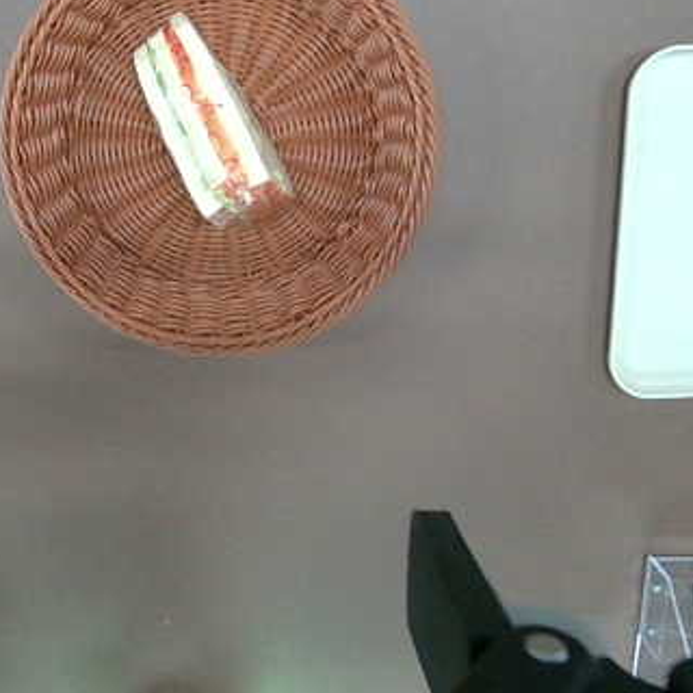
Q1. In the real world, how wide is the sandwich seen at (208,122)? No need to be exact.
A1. Around 6cm

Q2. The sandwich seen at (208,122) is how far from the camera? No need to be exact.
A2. Around 51cm

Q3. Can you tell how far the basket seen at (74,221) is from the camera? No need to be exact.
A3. Around 60cm

